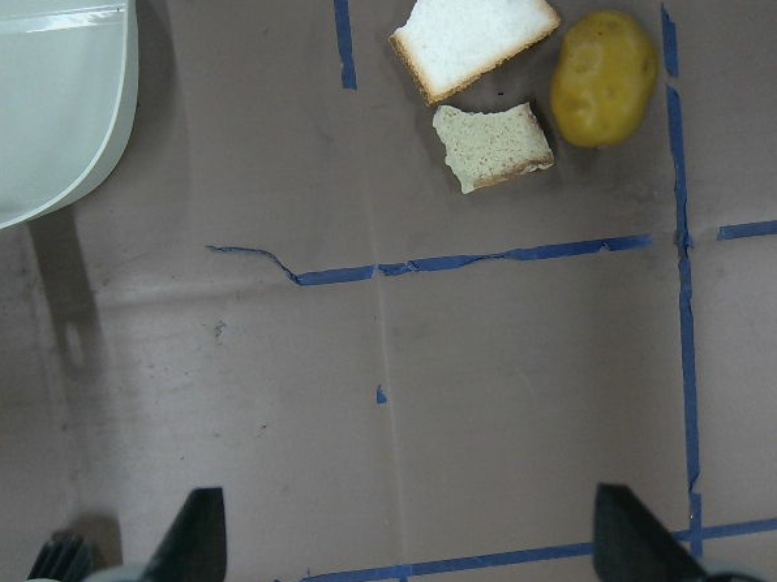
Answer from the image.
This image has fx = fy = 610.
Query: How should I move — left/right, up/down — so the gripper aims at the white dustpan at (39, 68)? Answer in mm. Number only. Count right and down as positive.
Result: -244, -180
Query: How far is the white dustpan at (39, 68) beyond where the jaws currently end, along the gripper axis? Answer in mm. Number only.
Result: 293
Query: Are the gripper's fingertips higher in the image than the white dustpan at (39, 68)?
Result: no
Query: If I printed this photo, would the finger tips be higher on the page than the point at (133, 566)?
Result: yes
